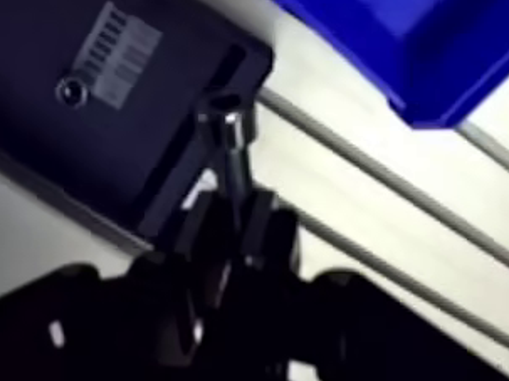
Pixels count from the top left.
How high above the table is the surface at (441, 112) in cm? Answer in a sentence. Relative to the table, the height of the surface at (441, 112) is 6.0 centimeters.
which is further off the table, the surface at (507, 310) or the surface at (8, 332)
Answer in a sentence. Of the surface at (507, 310) and the surface at (8, 332), the surface at (8, 332) is higher.
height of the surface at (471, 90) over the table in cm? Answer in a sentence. The surface at (471, 90) is 6.5 centimeters above the table.
